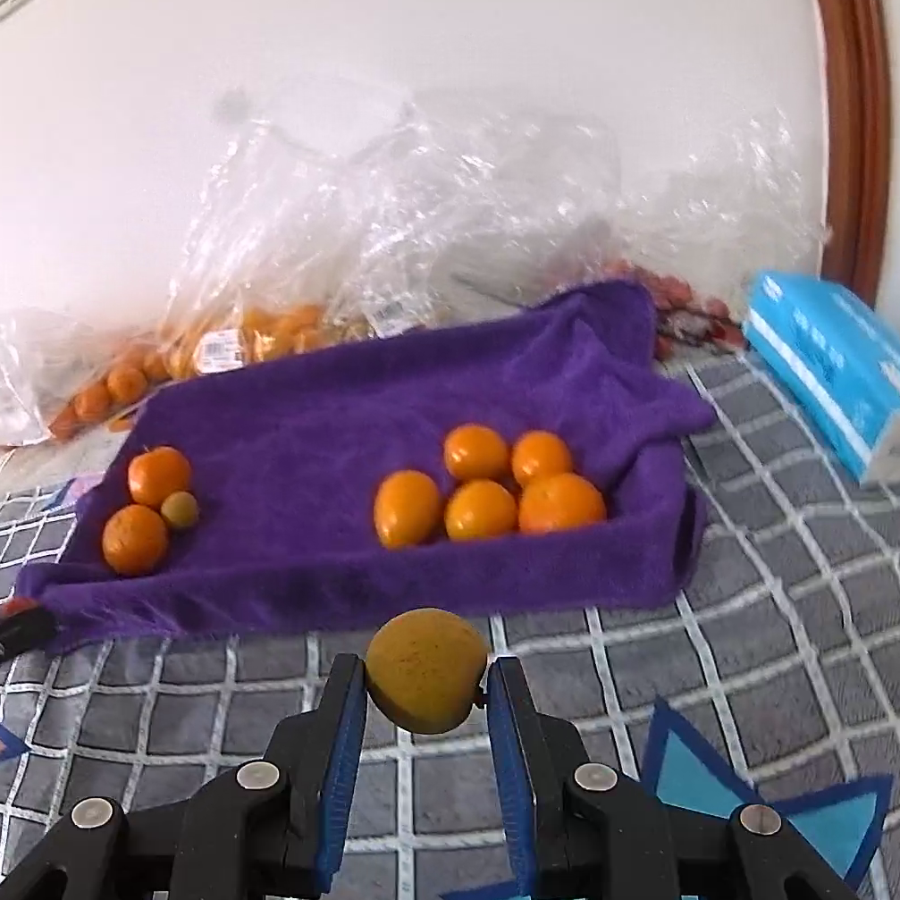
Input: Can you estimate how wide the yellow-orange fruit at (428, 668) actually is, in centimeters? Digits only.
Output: 2.5
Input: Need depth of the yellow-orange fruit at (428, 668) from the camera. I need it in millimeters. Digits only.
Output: 109
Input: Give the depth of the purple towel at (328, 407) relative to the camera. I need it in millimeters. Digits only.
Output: 380
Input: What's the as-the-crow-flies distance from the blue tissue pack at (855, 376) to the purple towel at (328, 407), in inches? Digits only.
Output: 13.4
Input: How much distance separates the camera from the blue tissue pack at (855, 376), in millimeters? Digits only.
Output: 224
